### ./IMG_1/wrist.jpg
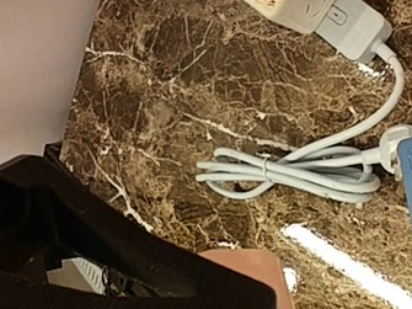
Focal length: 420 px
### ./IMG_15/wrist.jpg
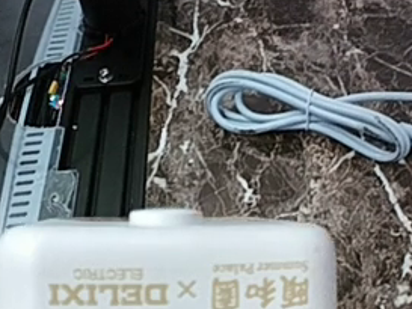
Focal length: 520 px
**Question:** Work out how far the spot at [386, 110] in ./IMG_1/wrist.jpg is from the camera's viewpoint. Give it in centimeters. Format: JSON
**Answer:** {"estimate_cm": 28.1}

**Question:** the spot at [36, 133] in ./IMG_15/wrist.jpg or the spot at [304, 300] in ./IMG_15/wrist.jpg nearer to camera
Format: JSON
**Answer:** {"estimate": "spot at [304, 300] in ./IMG_15/wrist.jpg"}

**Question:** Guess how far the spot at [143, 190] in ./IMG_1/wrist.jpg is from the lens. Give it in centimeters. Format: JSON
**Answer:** {"estimate_cm": 52.7}

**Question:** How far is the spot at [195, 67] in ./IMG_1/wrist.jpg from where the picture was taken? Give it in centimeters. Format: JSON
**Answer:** {"estimate_cm": 46.4}

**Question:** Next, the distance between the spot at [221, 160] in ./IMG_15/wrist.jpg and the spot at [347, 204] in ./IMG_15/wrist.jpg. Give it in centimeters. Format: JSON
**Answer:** {"estimate_cm": 11.2}

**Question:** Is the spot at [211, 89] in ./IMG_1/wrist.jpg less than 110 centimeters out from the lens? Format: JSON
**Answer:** {"estimate": true}

